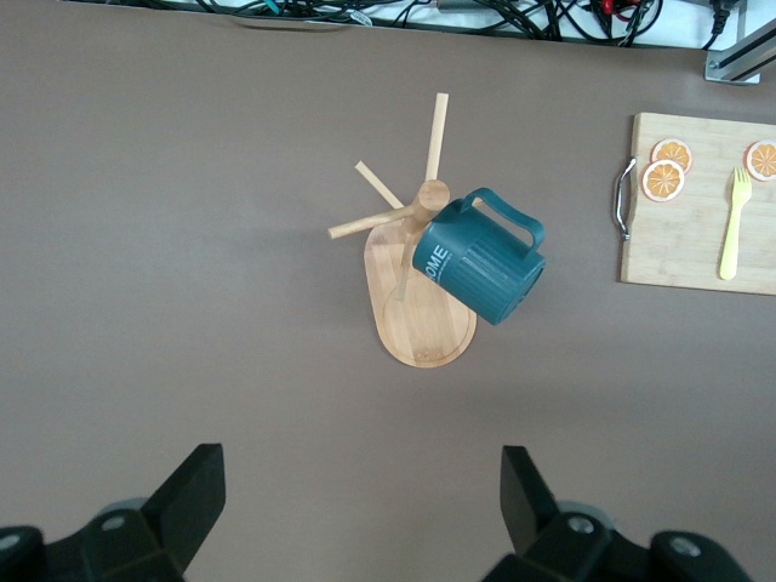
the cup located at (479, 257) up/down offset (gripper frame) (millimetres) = 74 up
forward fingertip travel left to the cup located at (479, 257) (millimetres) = 246
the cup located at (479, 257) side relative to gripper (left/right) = right
